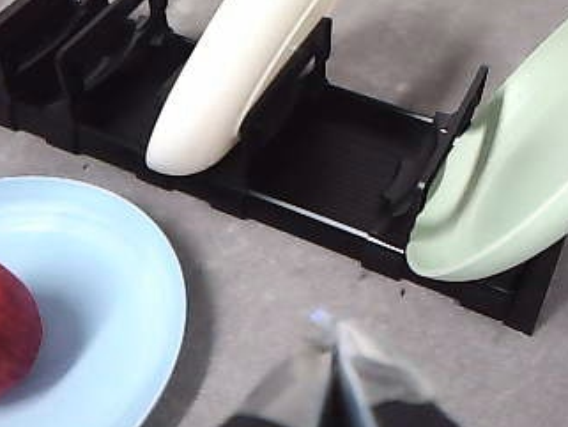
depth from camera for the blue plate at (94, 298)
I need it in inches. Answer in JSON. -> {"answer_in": 17.4}
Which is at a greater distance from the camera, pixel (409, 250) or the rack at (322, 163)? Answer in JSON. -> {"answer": "rack at (322, 163)"}
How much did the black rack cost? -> I can't tell from the photo.
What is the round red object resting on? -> A light blue plate.
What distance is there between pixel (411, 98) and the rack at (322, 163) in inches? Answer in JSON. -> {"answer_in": 3.5}
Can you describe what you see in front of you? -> A black rack stands on a grey surface, holding a cream dish and a pale green dish upright. To the left is a light blue plate with a dark red, rounded object on it, partly cut off by the edge of the view. My gripper's tips show, blurred, at the bottom.
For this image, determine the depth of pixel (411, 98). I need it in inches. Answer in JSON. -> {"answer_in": 21.3}
